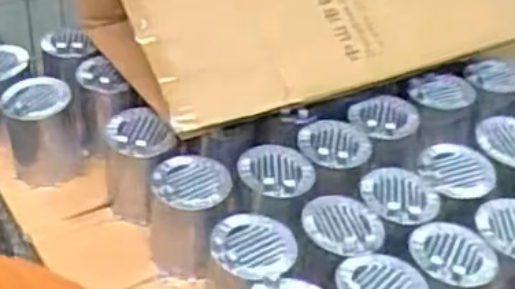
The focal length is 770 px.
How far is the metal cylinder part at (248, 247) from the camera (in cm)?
78.7
